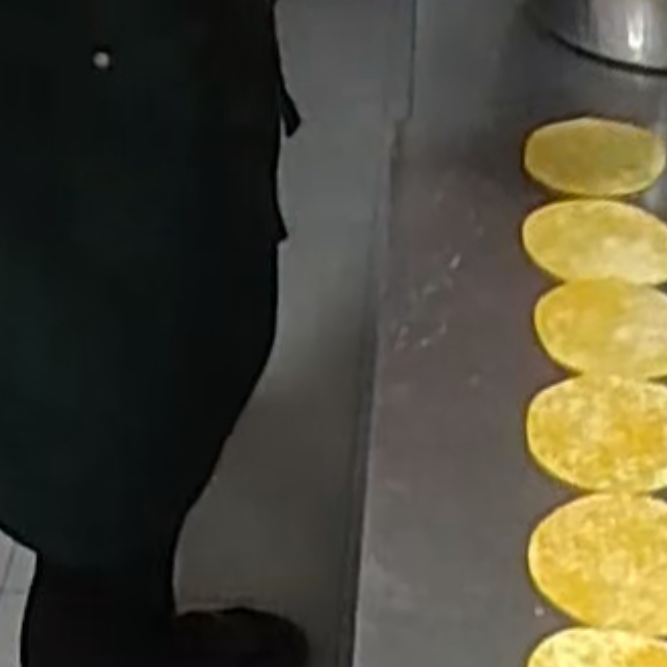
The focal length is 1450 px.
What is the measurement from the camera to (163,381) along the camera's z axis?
3.503 ft

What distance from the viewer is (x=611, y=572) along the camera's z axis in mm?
628

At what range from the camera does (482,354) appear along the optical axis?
29.42 inches

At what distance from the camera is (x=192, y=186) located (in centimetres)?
97.4

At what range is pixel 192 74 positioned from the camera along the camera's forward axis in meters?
0.88

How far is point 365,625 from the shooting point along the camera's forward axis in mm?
623

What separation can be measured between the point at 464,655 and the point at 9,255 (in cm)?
56.1

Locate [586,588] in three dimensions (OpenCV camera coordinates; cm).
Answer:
(11.0, 11.0, 62.3)

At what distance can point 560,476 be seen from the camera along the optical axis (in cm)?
67.3

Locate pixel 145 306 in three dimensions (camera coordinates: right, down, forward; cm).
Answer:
(-13.5, -2.0, 104.2)

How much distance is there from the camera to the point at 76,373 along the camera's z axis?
42.00 inches

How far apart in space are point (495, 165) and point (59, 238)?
32.8 cm

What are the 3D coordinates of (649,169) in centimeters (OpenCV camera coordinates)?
(19.0, -9.8, 87.3)

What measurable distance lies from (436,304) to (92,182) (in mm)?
317

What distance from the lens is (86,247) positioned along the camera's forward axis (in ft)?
3.34

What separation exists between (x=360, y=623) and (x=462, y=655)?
49 millimetres
